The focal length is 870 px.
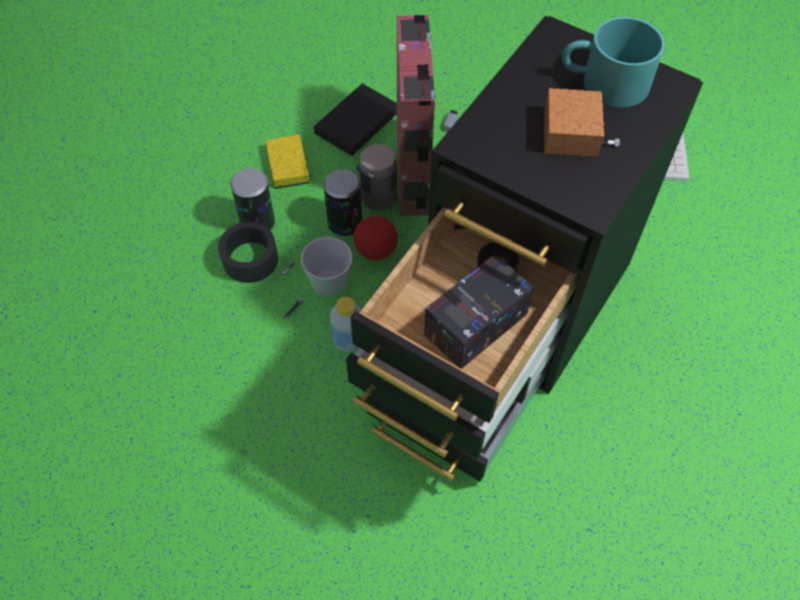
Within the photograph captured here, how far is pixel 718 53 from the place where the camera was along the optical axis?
1883 mm

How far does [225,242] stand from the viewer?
1.555 metres

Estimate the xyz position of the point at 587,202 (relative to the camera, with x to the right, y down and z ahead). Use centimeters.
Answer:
(23.7, -12.3, 109.6)

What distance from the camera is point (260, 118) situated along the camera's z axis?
1.779 meters

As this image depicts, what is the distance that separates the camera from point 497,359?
117.3 cm

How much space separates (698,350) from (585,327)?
0.219m

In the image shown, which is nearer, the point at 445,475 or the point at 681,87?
the point at 681,87

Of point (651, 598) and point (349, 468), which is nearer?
point (651, 598)

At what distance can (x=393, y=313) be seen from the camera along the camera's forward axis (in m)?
1.210

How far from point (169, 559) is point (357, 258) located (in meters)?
0.612

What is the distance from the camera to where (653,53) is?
1.174 meters

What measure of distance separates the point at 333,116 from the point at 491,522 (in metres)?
0.869

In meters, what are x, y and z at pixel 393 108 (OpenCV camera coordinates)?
(-0.013, -0.389, 1.763)

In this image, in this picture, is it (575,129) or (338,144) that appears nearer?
(575,129)

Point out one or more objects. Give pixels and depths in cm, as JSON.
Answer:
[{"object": "box", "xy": [477, 311], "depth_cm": 112.9}, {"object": "bottle", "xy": [343, 324], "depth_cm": 142.4}]

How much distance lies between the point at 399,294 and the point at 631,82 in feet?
1.384

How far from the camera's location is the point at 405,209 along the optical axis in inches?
64.21

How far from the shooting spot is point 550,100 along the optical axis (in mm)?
1133
